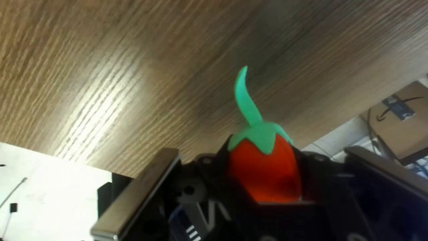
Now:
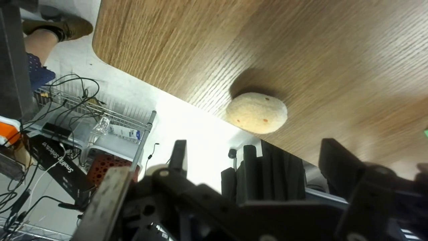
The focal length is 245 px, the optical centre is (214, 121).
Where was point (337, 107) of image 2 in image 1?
[59, 56]
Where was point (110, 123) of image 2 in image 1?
out of view
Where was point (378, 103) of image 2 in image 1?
[122, 48]
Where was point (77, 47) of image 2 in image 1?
out of view
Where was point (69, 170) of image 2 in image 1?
out of view
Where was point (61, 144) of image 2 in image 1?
out of view
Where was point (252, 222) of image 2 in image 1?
on the gripper
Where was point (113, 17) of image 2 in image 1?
out of view
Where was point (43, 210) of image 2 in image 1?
out of view
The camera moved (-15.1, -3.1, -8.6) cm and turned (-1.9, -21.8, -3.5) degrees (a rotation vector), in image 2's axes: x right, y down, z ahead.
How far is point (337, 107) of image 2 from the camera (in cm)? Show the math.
Same point in image 1: (59, 56)
Lens distortion: small
With the camera's turn undone = (59, 56) rotated by (1.9, 21.8, 3.5) degrees = (171, 51)
Parallax in x = 171 - 337 = -166 px
Pixels from centre = 171 - 214 = -43 px
Depth = (focal length × move right - pixels from centre × move ahead) / parallax = (245 × (-15.1) - (-43) × (-8.6)) / (-166) = (-3699.5 - 369.8) / (-166) = -4069.3 / (-166) = 24.5 cm
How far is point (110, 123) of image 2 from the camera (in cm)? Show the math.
Same point in image 1: out of view, so can't triangulate
Depth ≈ 136.5 cm
